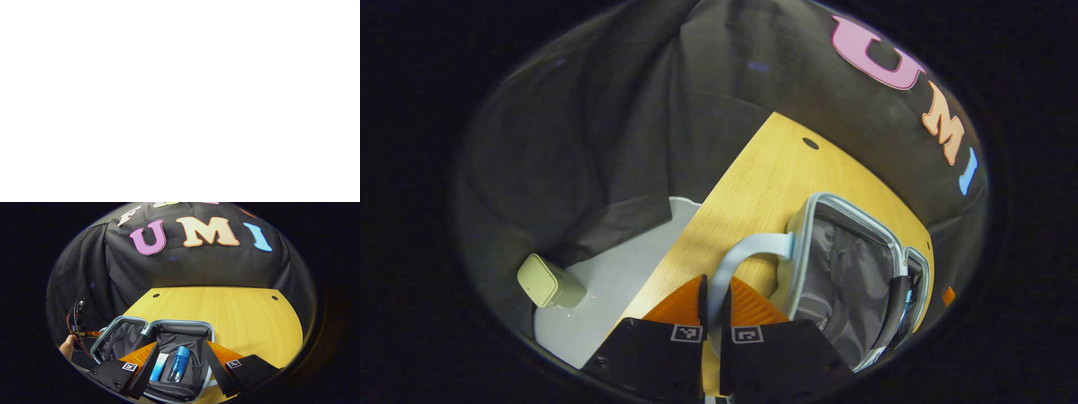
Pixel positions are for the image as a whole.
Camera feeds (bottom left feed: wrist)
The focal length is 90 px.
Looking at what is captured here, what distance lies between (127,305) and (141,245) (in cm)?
65.1

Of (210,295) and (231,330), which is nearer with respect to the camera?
(231,330)

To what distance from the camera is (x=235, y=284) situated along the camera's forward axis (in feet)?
1.853

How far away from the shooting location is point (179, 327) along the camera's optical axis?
0.309 meters

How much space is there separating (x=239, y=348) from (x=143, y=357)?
12.45 inches

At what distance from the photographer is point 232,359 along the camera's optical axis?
0.239 ft

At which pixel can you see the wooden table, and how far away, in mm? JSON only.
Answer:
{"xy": [225, 314], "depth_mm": 391}

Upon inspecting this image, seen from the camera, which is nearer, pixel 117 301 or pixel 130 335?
pixel 130 335

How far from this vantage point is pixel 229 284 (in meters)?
0.577

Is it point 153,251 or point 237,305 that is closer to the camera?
point 237,305

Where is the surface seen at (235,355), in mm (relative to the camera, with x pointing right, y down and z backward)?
(70, 71, -79)

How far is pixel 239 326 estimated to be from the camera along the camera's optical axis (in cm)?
31.7

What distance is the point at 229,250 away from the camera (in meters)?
0.411

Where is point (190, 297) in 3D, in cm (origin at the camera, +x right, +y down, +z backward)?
(6.6, -5.7, -55.5)

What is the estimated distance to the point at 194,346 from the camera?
0.288 m

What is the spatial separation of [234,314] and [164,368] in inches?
15.37

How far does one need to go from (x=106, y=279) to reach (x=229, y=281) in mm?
1002

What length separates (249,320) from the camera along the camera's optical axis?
0.322m
